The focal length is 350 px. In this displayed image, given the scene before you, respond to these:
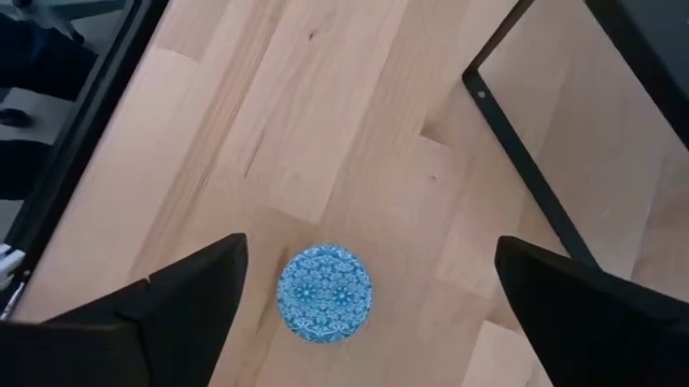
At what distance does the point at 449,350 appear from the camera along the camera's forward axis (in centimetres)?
25.8

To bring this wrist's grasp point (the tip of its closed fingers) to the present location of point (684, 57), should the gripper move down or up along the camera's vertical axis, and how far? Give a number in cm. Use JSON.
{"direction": "up", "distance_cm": 7.4}

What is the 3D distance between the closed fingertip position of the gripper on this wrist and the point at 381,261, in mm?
161

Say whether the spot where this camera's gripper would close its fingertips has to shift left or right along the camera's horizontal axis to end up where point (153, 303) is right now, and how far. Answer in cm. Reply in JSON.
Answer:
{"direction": "left", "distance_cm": 4.5}

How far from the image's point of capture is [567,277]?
0.078m

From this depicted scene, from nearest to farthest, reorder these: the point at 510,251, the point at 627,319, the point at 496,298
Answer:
the point at 627,319 → the point at 510,251 → the point at 496,298

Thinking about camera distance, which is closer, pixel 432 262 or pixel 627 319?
pixel 627 319

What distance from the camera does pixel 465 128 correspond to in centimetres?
27.7

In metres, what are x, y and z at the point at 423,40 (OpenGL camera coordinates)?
(0.067, 0.126, -0.286)

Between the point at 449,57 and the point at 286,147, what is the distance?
15.2cm

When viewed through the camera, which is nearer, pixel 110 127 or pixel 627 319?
pixel 627 319

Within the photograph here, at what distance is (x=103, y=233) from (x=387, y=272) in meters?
0.220

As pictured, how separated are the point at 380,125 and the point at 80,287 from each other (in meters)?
0.262

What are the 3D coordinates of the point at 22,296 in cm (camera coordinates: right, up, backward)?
(-24.2, -7.7, -26.0)

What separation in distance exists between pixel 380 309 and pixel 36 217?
10.85 inches

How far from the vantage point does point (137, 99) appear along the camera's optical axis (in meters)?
0.279

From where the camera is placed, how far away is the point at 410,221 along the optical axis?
269 mm

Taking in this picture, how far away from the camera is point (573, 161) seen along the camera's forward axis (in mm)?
274

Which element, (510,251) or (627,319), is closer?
(627,319)

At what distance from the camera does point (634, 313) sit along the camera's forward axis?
63 mm

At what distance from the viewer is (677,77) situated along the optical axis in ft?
0.458

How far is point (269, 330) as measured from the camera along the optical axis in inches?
10.20

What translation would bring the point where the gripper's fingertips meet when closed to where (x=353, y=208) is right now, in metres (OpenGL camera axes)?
(-0.002, 0.007, -0.161)

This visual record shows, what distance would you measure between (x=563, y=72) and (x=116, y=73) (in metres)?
0.362

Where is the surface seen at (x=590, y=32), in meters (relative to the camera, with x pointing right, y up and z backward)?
(0.206, 0.134, -0.287)

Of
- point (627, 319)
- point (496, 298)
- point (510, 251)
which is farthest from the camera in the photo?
point (496, 298)

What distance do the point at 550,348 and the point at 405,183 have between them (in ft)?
0.636
